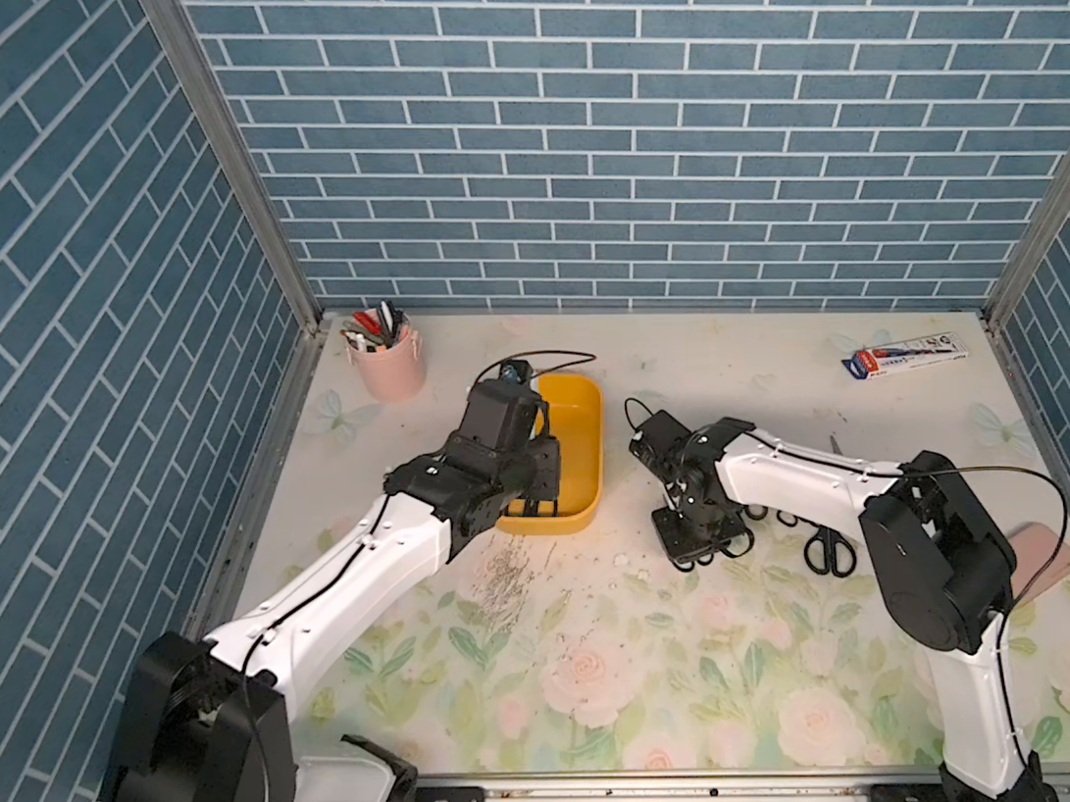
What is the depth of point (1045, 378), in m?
1.153
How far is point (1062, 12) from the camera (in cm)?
89.3
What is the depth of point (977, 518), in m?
0.567
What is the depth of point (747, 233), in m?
1.150
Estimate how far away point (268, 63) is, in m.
0.933
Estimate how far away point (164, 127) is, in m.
0.888
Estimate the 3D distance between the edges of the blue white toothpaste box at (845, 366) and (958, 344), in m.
0.195
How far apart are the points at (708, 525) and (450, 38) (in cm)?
67.8
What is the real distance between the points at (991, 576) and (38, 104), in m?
0.942
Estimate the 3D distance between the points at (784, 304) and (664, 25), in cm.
53.8
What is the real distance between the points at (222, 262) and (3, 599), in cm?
51.0
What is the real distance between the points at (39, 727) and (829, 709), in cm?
81.1
